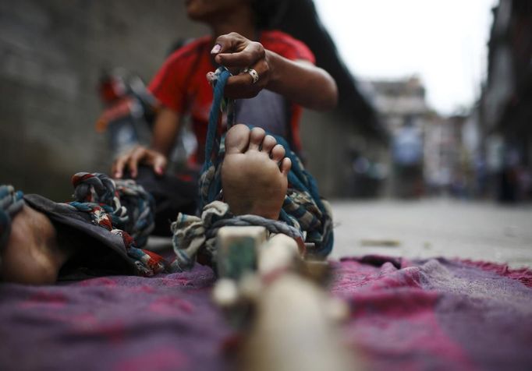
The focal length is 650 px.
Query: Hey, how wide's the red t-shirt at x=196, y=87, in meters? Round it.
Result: 0.35
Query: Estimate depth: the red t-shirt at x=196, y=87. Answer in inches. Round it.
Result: 54
